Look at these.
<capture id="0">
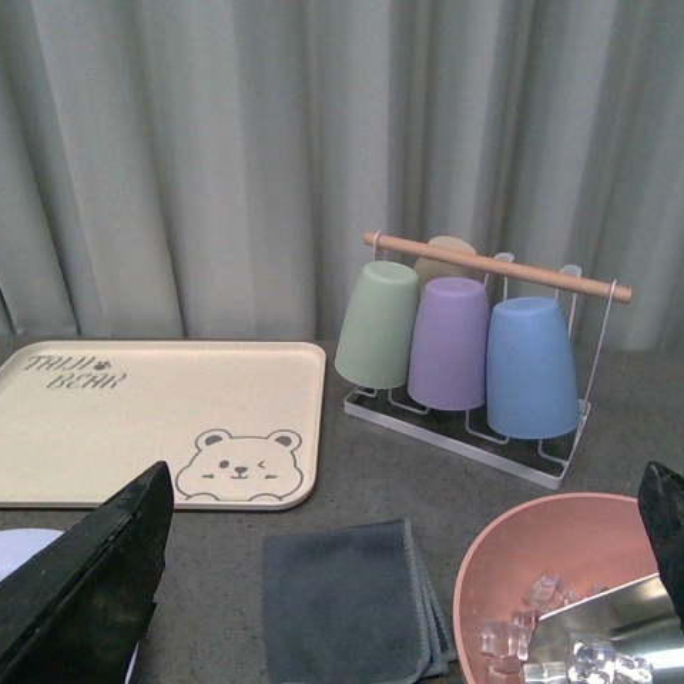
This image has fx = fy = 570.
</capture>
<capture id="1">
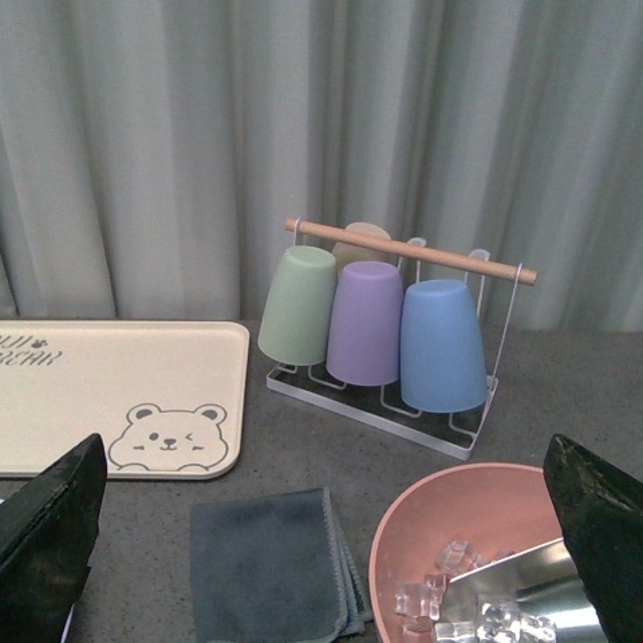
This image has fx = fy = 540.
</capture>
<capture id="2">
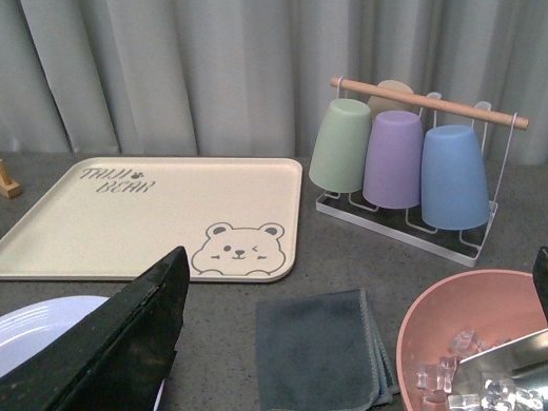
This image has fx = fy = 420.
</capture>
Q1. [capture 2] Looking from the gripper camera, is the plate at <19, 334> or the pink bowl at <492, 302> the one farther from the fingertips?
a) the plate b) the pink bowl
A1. a

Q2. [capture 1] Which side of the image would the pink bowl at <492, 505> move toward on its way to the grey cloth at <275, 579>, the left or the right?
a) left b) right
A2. a

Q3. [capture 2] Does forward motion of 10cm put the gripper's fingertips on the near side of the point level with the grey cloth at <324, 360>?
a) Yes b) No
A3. a

